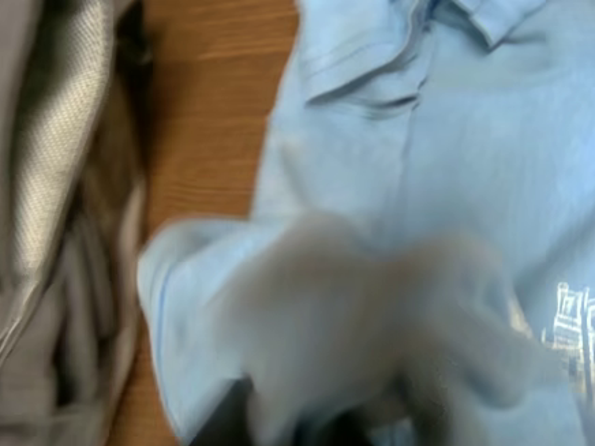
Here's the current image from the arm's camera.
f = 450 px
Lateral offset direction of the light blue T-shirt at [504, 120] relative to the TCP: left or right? Hmm, right.
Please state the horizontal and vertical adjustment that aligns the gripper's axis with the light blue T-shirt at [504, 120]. It's 9.2cm right and 3.8cm up.
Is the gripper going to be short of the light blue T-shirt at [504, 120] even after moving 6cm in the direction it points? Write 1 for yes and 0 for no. 1
